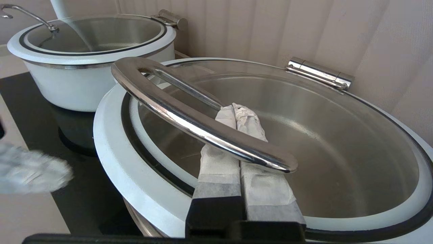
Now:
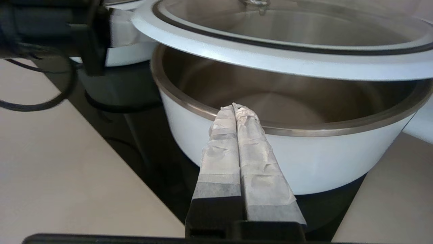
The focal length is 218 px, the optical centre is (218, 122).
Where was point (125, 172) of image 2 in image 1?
out of view
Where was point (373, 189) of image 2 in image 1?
out of view
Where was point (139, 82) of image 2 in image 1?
hidden
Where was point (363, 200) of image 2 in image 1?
out of view
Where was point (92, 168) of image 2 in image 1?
out of view
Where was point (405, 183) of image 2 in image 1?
out of view
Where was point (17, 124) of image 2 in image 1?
out of view
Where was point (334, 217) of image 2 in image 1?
out of view
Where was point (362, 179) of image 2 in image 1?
out of view
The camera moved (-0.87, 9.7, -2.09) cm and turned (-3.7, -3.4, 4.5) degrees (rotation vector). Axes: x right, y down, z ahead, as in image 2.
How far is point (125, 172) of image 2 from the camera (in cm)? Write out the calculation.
In image 1: out of view, so can't triangulate
Depth by eye ≈ 28.1 cm
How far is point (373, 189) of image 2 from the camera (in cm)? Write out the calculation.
In image 1: out of view, so can't triangulate
Depth by eye ≈ 24.0 cm
